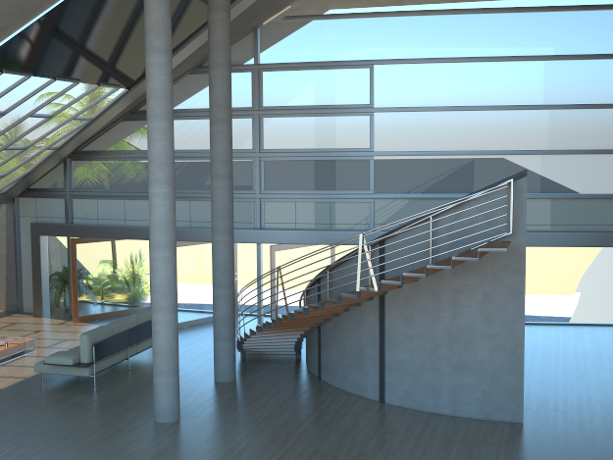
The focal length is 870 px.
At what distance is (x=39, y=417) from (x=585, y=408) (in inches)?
323

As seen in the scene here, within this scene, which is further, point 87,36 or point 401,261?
point 87,36

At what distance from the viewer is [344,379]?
14.2 meters

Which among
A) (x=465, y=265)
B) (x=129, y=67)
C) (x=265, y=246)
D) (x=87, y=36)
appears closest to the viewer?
(x=465, y=265)

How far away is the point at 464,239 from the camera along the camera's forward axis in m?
12.6

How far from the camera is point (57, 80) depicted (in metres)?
15.3

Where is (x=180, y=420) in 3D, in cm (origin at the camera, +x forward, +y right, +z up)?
(1276, -185, -280)

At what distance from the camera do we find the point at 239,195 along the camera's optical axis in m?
18.7

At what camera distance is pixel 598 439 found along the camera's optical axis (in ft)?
38.7

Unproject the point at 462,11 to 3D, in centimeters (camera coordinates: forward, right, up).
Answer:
(1737, 310, 435)

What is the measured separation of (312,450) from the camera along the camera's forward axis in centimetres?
1143

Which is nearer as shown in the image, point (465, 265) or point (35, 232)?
point (465, 265)

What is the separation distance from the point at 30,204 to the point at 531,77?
1201 cm

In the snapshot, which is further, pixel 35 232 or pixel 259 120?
pixel 35 232

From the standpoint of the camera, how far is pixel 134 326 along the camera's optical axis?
52.4 ft

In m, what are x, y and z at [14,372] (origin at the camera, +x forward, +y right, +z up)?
(15.62, -5.28, -2.57)

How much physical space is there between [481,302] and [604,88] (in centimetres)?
694

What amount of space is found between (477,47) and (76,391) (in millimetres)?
10117

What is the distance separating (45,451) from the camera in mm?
11435

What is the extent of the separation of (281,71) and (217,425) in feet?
27.7

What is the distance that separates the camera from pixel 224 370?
1485 cm

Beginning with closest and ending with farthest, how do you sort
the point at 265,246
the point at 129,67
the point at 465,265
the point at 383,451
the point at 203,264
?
1. the point at 383,451
2. the point at 465,265
3. the point at 129,67
4. the point at 203,264
5. the point at 265,246

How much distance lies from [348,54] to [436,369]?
25.0ft
